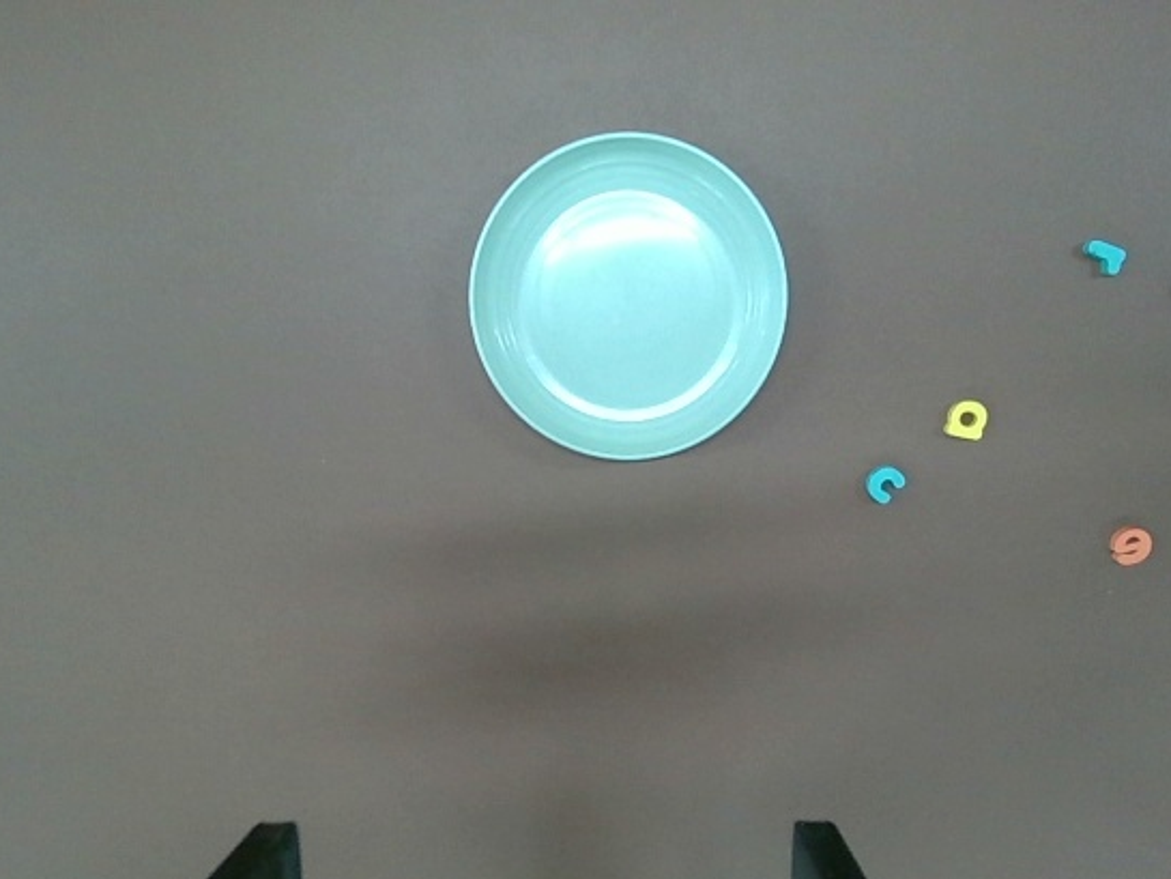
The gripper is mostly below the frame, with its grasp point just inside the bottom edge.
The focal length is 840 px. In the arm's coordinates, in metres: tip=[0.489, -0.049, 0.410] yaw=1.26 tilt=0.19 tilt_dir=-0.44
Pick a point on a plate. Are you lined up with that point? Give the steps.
Plate: at (630, 267)
Where the gripper would land: (598, 455)
Error right in the image: about 0.022 m
Error up in the image: about 0.117 m
Image right, in the arm's axes = (cos(yaw), sin(yaw)) = (cos(1.26), sin(1.26)) = (0.306, 0.952)
Image up, in the arm's axes = (-sin(yaw), cos(yaw)) = (-0.952, 0.306)
Move = error right * image right + error up * image up = 0.022 * (0.306, 0.952) + 0.117 * (-0.952, 0.306) = (-0.105, 0.057) m
Goal = tip + move = (0.489, -0.049) + (-0.105, 0.057) = (0.384, 0.008) m
Length of the move = sqrt((-0.105)^2 + 0.057^2) = 0.119 m
Lined up (within 0.02 m)? 0.119 >= 0.02, so no
